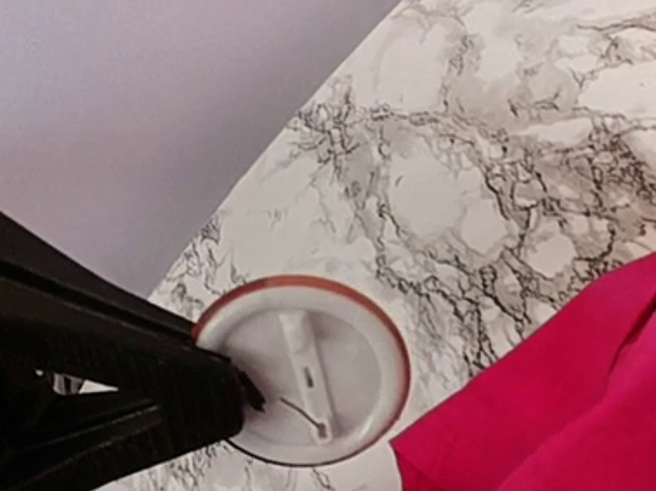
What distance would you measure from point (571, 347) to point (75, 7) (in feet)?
1.49

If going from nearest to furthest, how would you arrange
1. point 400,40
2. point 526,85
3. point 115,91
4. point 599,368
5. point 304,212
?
1. point 599,368
2. point 526,85
3. point 304,212
4. point 400,40
5. point 115,91

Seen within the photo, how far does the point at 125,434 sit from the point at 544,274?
0.19 metres

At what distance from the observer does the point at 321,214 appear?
385 millimetres

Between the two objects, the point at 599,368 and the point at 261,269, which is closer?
the point at 599,368

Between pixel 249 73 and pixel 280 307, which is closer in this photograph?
pixel 280 307

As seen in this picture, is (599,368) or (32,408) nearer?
(32,408)

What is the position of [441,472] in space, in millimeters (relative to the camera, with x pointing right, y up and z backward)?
(43, -87, -216)

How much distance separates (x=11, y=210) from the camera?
490mm

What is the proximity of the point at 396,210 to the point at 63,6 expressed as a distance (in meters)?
0.34

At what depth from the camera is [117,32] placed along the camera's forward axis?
0.47 meters

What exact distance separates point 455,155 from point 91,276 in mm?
248

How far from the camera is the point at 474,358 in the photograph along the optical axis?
0.25 meters

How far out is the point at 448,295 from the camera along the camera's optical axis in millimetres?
277

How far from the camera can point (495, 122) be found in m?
0.32

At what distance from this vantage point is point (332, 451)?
0.12 metres

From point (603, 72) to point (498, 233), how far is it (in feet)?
0.35

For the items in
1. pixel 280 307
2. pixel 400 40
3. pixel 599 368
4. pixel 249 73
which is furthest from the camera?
pixel 249 73

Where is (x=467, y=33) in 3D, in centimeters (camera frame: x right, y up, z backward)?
(9.2, 14.6, -38.4)

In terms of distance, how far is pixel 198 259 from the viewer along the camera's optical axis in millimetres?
473

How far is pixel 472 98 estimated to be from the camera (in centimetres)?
34.3

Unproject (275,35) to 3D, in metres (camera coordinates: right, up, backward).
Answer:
(-0.051, 0.191, -0.525)

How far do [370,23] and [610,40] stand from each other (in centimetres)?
29.9
